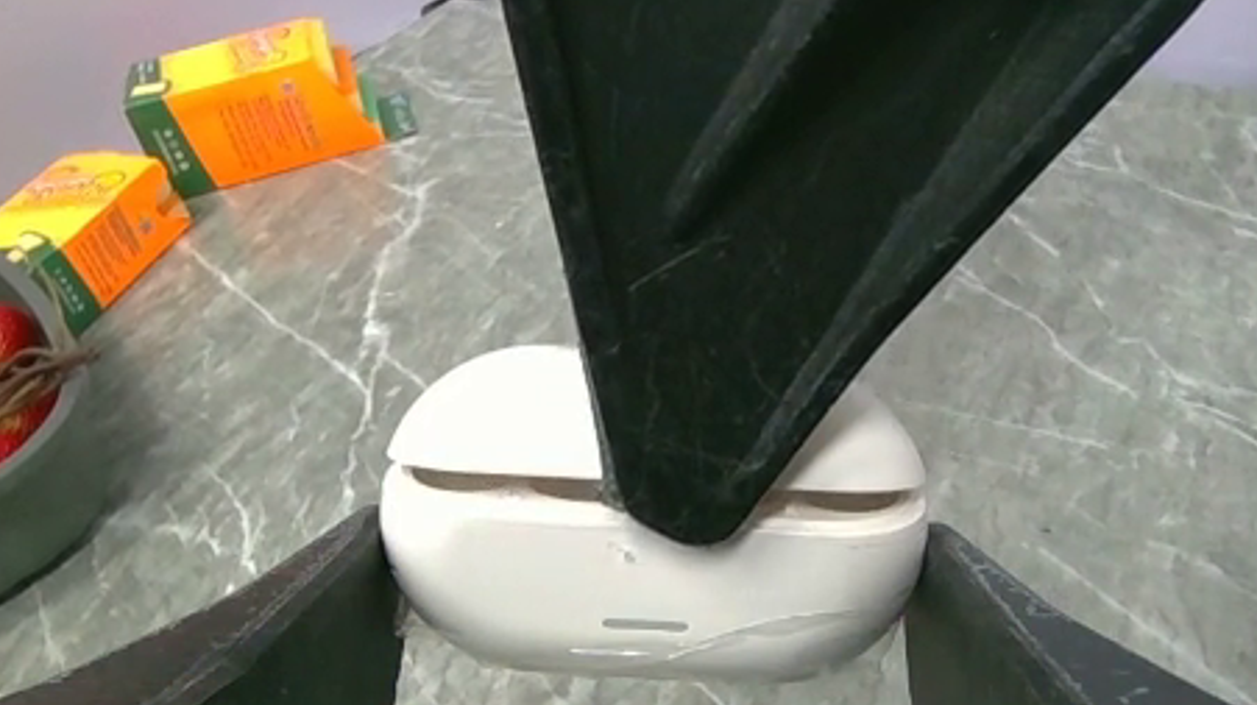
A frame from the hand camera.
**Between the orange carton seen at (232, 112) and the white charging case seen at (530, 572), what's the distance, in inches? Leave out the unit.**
25.3

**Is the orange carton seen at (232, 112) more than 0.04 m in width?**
Yep.

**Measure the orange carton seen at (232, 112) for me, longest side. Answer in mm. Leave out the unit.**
137

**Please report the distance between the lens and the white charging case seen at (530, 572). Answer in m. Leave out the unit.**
0.126

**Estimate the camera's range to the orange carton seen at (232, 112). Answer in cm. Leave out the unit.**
67.0

